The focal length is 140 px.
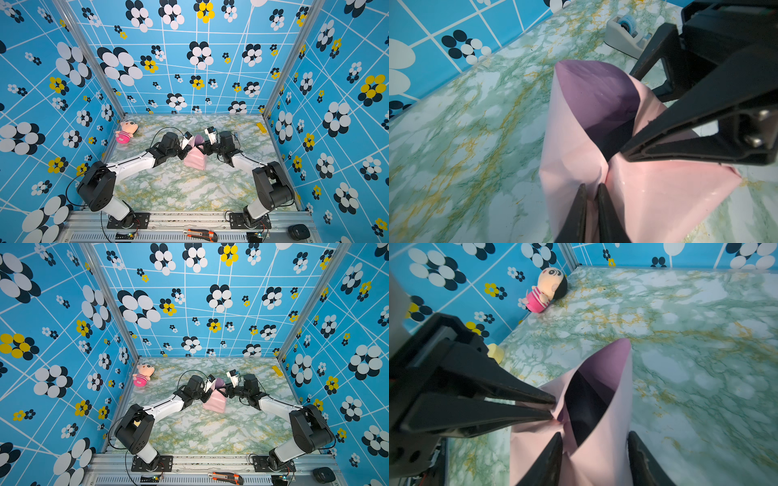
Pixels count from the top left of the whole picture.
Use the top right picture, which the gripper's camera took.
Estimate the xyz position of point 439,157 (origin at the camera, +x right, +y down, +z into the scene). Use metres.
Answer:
(-0.270, 0.073, 0.243)

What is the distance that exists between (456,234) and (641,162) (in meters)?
0.276

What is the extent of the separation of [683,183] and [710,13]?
10.6 cm

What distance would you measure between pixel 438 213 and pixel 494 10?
41.8cm

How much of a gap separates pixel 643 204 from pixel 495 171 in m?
0.242

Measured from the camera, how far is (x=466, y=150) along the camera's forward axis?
0.247 meters

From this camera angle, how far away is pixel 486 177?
22.6 centimetres

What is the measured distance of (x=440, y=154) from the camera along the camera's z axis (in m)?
0.246

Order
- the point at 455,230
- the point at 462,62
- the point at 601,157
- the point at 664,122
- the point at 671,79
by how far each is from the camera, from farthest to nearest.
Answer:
the point at 462,62, the point at 455,230, the point at 671,79, the point at 601,157, the point at 664,122

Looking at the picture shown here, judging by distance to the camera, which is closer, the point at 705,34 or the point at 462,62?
the point at 705,34

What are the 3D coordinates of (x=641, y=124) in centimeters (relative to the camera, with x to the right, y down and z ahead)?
(3.9, 0.7, 10.5)

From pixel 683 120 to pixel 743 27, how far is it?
0.051 metres

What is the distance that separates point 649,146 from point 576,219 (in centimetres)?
5.6

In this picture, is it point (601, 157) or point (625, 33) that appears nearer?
point (601, 157)

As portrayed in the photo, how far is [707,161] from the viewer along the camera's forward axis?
84mm

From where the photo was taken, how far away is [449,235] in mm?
193

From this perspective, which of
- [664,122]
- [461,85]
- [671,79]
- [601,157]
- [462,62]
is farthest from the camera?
[462,62]

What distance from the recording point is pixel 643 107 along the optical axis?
105mm

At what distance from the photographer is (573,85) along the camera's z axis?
0.104 metres

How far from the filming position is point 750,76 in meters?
0.052

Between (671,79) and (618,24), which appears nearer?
(671,79)

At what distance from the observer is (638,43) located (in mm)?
321

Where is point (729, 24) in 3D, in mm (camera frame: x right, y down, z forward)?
(74, -44, 72)
